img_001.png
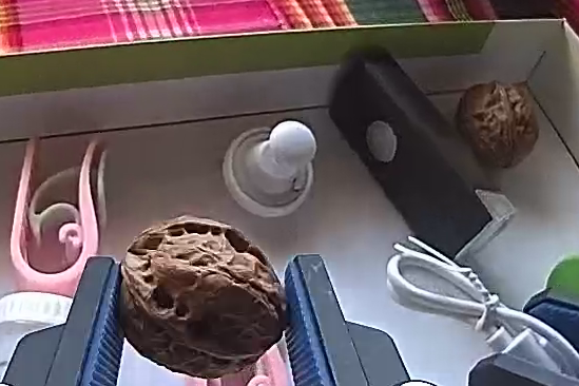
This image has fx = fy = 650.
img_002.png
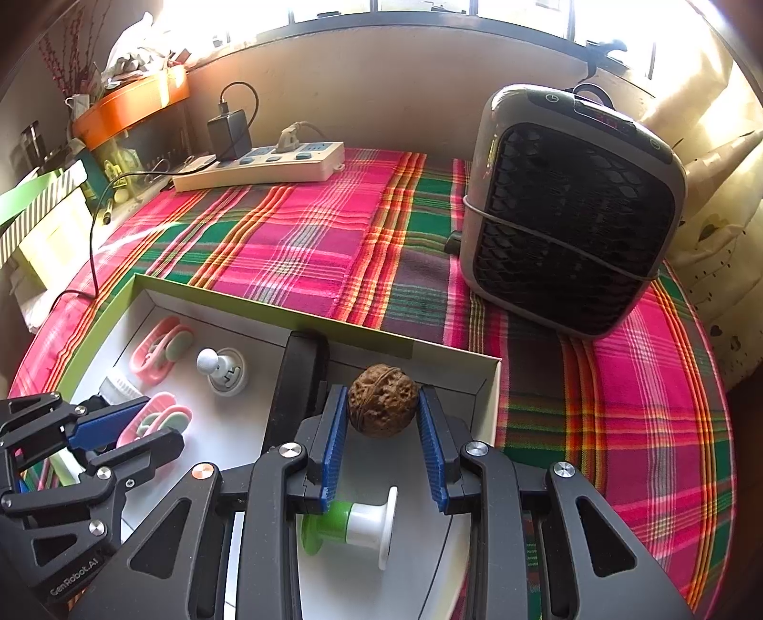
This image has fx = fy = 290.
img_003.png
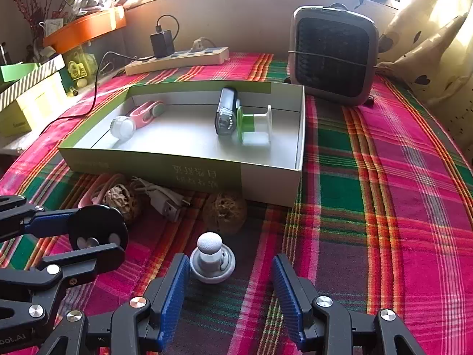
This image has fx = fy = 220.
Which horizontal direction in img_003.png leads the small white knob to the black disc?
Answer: left
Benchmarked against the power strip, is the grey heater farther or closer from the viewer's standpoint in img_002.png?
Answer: closer
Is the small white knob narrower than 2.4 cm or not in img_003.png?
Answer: Yes
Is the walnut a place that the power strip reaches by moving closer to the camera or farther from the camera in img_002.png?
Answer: closer
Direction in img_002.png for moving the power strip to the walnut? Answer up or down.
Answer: down
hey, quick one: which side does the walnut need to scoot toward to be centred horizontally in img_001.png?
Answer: right
